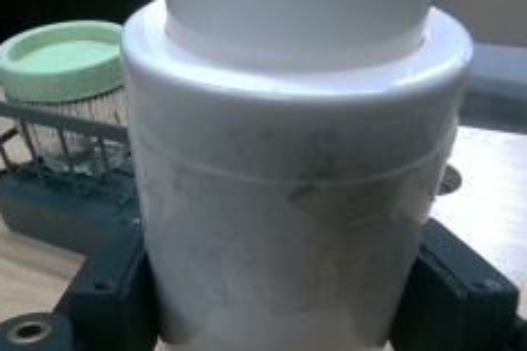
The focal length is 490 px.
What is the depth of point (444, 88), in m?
0.052
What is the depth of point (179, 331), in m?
0.077
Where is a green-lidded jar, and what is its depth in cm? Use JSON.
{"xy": [59, 68], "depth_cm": 24.8}
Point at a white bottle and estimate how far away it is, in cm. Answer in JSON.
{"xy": [298, 59], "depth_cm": 5.1}
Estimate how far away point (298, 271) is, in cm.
6.1
